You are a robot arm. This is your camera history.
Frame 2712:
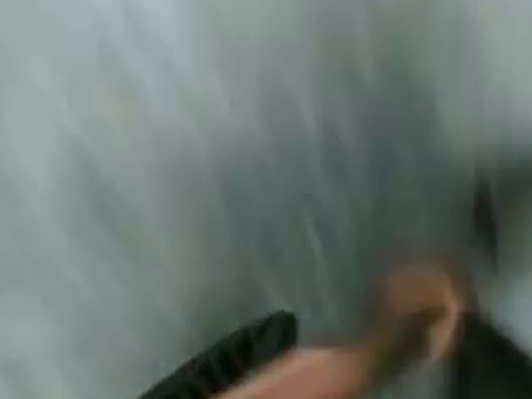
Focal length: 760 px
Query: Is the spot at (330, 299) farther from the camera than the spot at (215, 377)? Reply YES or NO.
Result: YES.
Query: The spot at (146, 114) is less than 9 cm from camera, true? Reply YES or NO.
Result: NO.
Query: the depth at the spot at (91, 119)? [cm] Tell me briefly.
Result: About 15.2 cm from the camera.
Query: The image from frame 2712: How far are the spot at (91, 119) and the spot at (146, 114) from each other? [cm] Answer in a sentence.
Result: I get 1.1 cm.
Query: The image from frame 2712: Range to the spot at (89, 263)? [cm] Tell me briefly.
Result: 14.6 cm or so.
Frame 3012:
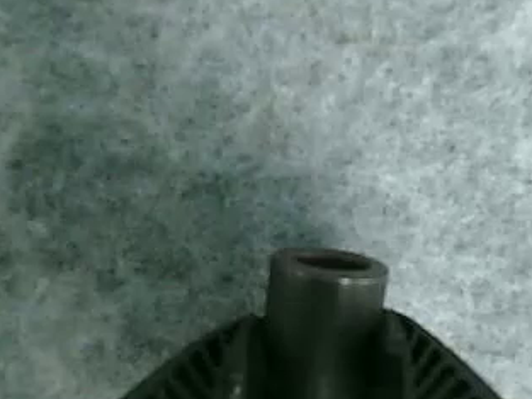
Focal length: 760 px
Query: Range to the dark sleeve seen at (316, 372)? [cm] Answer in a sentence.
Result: It's 11.6 cm away.
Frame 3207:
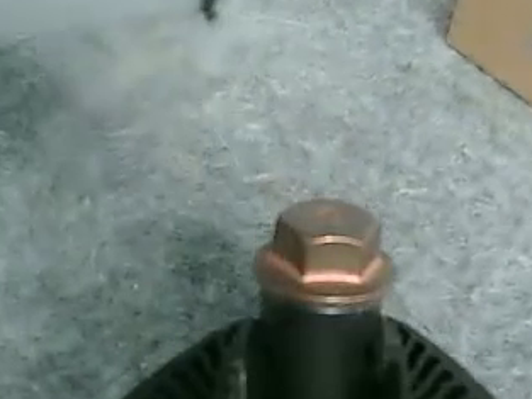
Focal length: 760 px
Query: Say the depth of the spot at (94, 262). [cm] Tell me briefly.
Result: Maybe 22.1 cm.
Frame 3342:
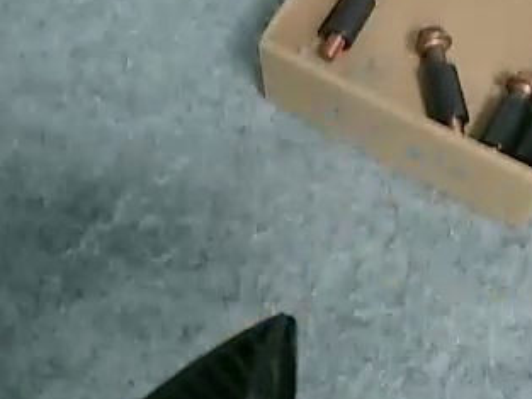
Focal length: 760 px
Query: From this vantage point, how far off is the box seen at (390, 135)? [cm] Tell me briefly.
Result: Roughly 36.7 cm from the viewpoint.
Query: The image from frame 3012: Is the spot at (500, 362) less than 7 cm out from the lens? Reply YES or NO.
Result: NO.
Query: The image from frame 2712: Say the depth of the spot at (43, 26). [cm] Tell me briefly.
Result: Close to 15.7 cm.
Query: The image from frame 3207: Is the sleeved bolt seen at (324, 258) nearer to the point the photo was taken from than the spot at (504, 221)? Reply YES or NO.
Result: YES.
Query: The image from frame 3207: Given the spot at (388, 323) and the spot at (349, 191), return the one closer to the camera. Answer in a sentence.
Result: That would be the spot at (388, 323).
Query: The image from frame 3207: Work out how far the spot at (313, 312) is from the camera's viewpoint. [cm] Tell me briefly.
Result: 11.3 cm, roughly.
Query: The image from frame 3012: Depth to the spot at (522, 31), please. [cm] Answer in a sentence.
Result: The spot at (522, 31) sits about 14.1 cm away.
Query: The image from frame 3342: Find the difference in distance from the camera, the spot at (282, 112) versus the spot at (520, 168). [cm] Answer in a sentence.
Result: I'd say 7.6 cm.
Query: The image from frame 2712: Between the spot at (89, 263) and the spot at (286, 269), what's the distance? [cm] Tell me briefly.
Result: Somewhere around 3.6 cm.
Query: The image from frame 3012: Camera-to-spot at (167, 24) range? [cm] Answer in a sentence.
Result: It's about 14.9 cm away.
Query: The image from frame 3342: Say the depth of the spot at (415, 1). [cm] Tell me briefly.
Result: Around 43.8 cm.
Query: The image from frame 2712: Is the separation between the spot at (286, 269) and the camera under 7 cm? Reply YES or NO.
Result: NO.
